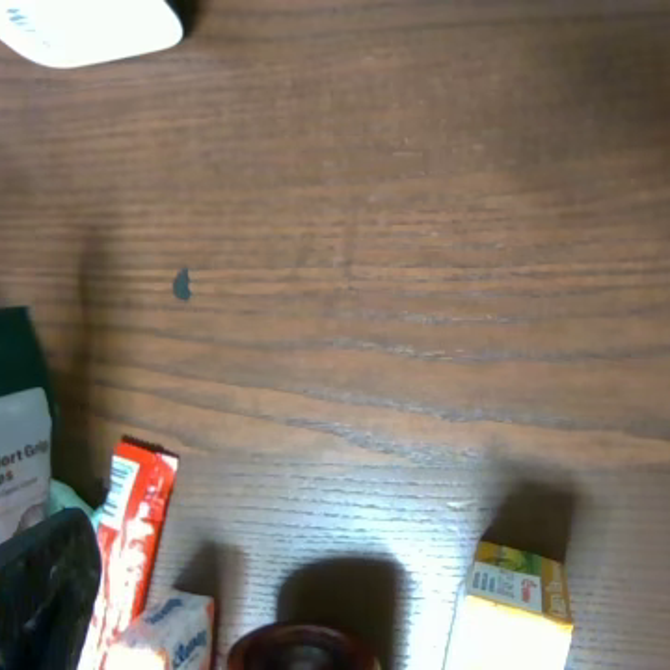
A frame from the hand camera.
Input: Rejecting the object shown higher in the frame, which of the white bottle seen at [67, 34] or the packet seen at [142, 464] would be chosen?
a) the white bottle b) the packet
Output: b
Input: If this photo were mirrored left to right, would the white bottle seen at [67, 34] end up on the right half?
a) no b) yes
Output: b
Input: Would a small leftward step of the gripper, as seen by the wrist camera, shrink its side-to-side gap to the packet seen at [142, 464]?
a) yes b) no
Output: a
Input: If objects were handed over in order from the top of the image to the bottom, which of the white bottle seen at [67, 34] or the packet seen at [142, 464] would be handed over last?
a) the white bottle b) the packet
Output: b
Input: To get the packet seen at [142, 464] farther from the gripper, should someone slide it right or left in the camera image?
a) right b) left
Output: b
